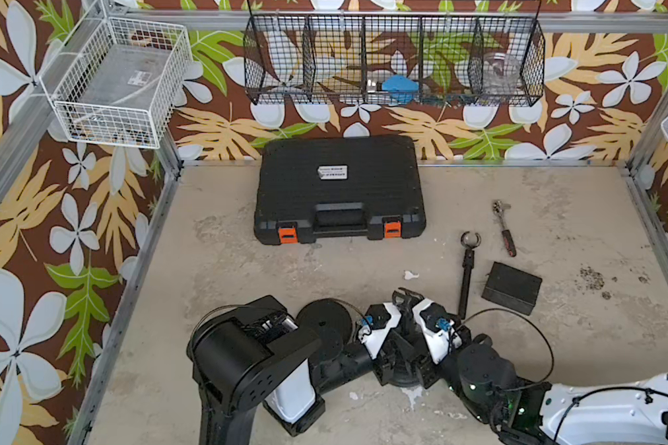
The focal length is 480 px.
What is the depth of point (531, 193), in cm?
117.8
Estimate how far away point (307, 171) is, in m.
1.121
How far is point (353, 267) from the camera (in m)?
1.044
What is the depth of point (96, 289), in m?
0.939
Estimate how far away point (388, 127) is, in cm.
118.7
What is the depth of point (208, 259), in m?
1.054
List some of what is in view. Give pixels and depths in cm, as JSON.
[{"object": "blue object in basket", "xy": [402, 89], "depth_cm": 96.5}, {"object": "red handled ratchet wrench", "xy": [498, 206], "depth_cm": 112.0}, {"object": "black phone holder plate", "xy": [514, 289], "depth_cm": 96.0}, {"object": "black plastic tool case", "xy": [308, 187], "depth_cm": 108.7}]
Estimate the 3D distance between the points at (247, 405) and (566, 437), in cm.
38.5
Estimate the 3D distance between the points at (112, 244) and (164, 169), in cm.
30.1
